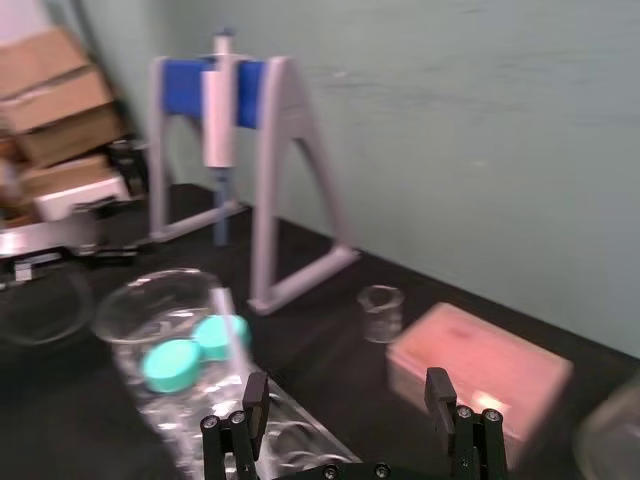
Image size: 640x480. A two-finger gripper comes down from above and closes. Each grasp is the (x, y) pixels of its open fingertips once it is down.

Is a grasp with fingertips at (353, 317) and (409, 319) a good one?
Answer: Yes

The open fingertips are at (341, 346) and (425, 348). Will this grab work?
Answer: No

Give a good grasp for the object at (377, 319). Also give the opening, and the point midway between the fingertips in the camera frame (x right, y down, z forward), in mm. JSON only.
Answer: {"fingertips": [[353, 319], [409, 319]], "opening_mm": 59, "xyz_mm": [61, 78, 421]}

